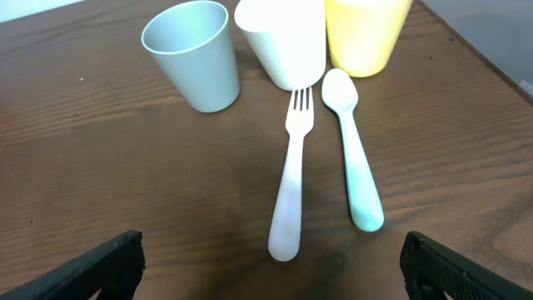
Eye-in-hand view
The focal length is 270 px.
Follow the gripper's pointing line: does it get within 4 cm of the fork located at <286, 228>? no
How far in front of the end effector tip, along its axis, is the fork located at <286, 228>? 7.7 cm
In the gripper's camera frame: up or down to point at the yellow cup located at <363, 21>? up
The yellow cup located at <363, 21>: how far in front of the fingers, along the direction the hand points? 17.0 cm
to reach the yellow cup located at <363, 21> do the jaws go right? yes
